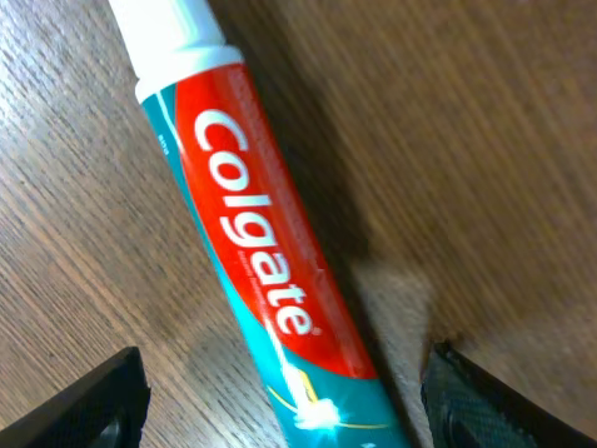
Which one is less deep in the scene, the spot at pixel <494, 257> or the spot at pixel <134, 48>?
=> The spot at pixel <134, 48> is nearer.
